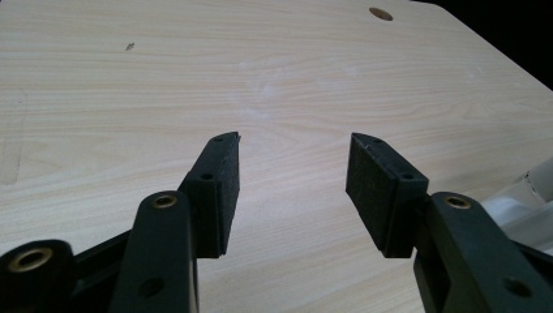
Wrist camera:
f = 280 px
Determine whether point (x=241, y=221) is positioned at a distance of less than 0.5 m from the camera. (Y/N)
Y
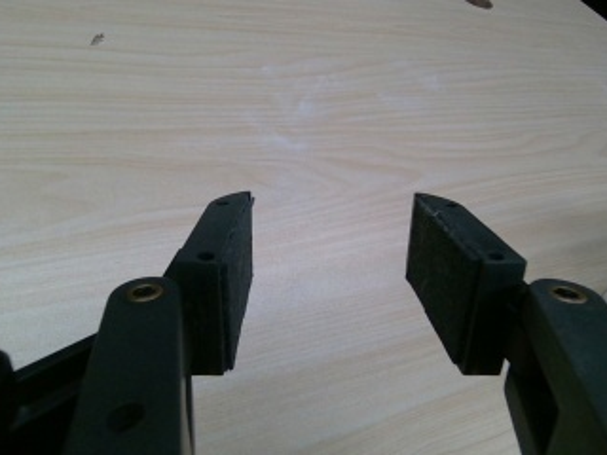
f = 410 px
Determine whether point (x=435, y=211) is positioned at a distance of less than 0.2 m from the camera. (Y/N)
Y
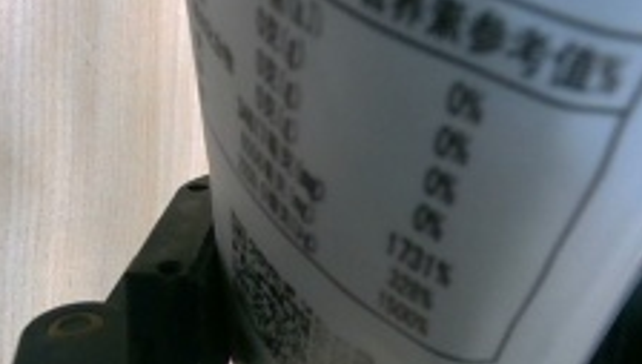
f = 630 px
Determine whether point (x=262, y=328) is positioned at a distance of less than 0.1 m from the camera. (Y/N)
Y
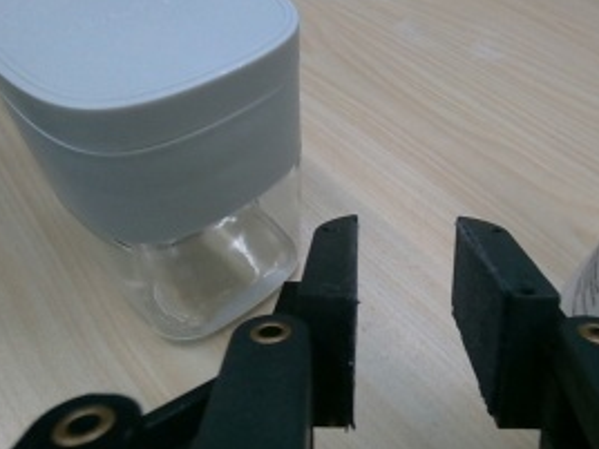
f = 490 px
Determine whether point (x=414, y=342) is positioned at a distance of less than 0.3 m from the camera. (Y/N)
Y
